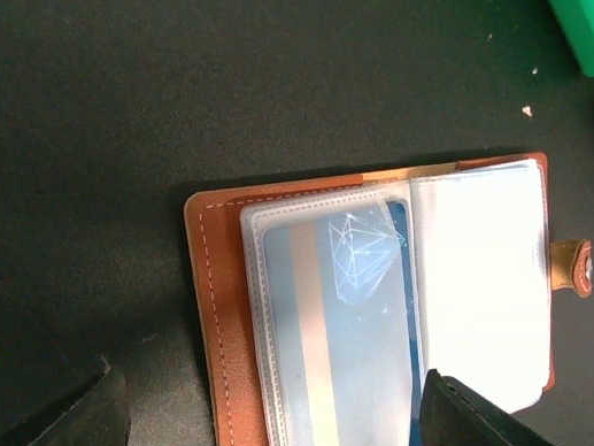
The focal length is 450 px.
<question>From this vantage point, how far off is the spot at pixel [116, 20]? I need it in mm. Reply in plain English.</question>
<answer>The depth of the spot at pixel [116, 20] is 106 mm.</answer>
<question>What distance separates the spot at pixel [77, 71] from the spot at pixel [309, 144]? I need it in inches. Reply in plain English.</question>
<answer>The distance from the spot at pixel [77, 71] to the spot at pixel [309, 144] is 2.6 in.</answer>
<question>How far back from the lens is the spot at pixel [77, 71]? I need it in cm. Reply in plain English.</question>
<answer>The spot at pixel [77, 71] sits 10.1 cm from the camera.</answer>
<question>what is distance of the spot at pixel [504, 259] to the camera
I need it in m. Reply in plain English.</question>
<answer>Along the camera's viewing axis, the spot at pixel [504, 259] is 0.176 m out.</answer>
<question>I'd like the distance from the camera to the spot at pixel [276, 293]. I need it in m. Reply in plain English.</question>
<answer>The spot at pixel [276, 293] lies at roughly 0.118 m from the camera.</answer>
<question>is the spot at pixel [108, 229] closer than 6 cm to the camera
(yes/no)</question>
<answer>no</answer>
